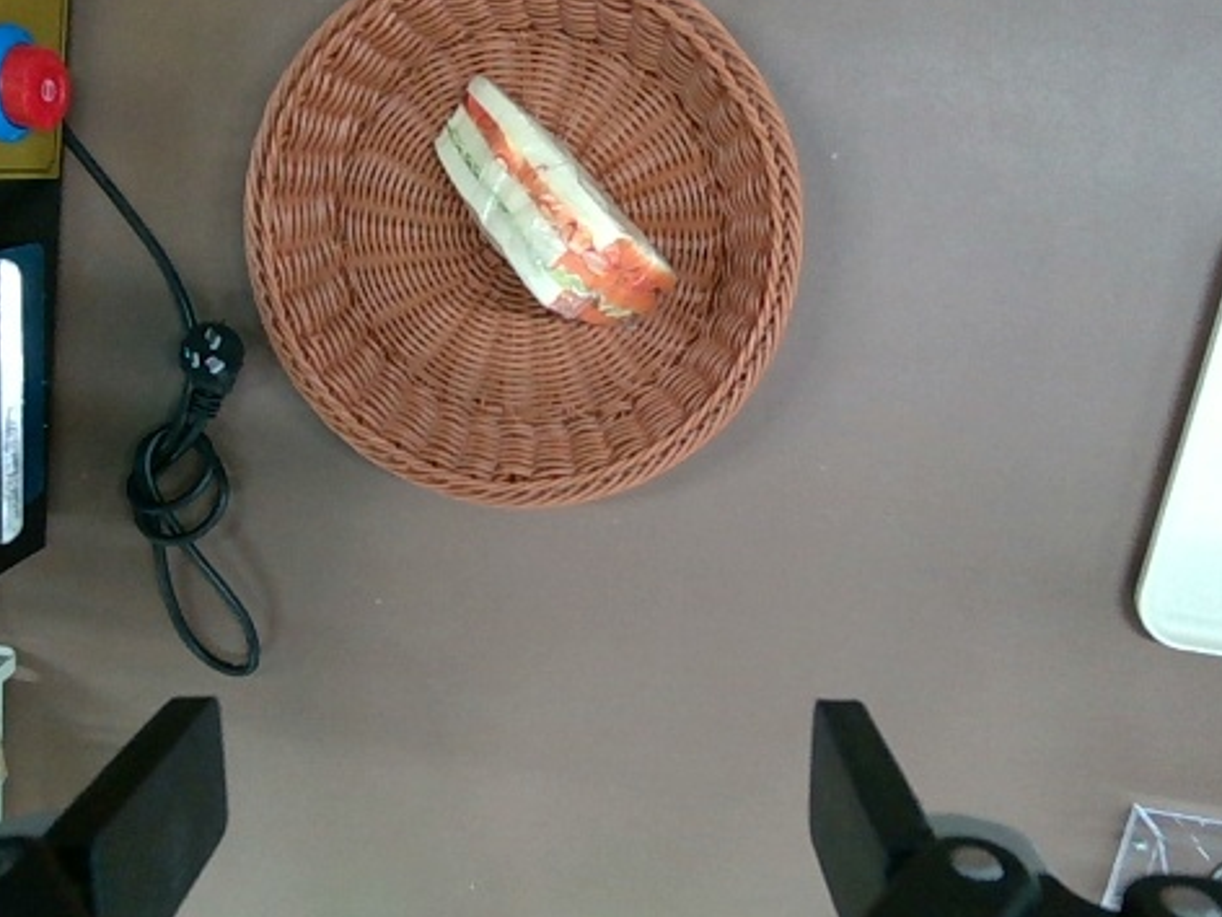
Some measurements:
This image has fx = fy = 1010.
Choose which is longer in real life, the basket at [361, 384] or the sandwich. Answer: basket
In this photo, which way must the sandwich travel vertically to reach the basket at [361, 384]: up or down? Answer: down
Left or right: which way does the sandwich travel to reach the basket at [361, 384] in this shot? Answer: left
